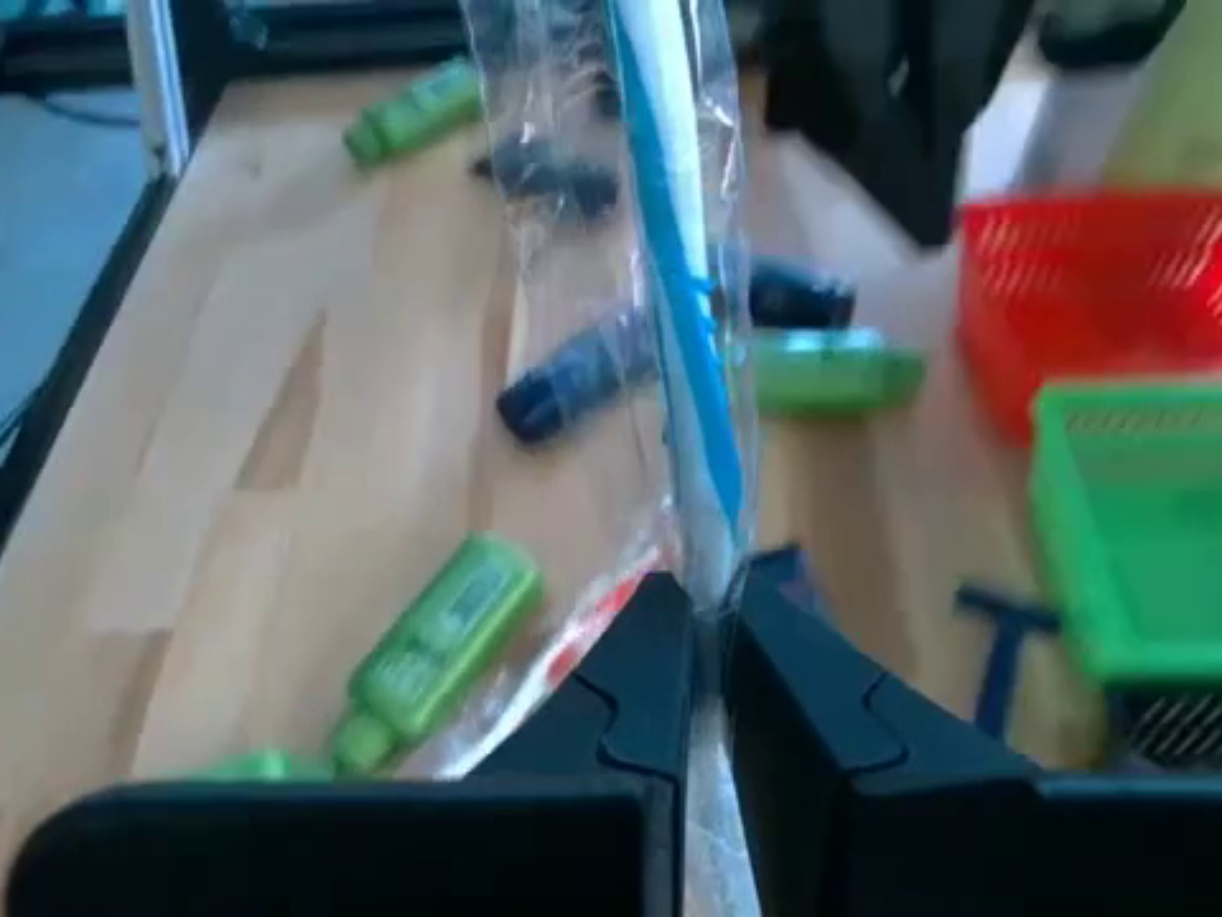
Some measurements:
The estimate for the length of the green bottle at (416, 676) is 4.0 in.
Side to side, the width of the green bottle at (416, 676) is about 1.4 in.
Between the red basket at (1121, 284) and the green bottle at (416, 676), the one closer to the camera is the green bottle.
